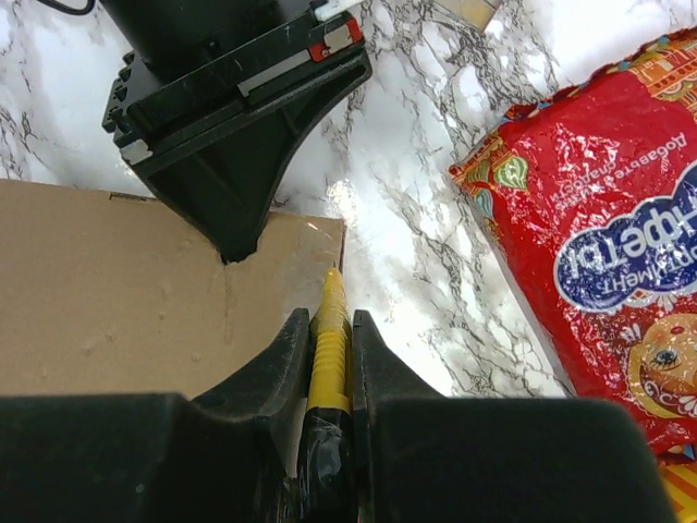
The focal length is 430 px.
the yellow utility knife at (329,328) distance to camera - 13 centimetres
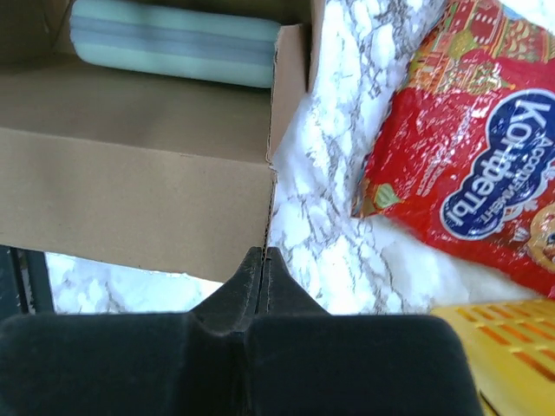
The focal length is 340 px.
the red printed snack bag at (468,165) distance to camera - 27 centimetres
